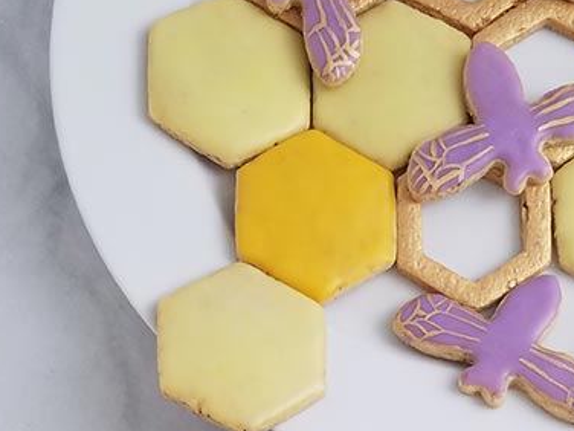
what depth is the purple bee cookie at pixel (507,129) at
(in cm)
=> 64.6 cm
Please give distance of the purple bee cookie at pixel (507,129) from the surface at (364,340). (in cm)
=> 7.5 cm
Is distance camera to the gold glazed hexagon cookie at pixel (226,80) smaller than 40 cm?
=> no
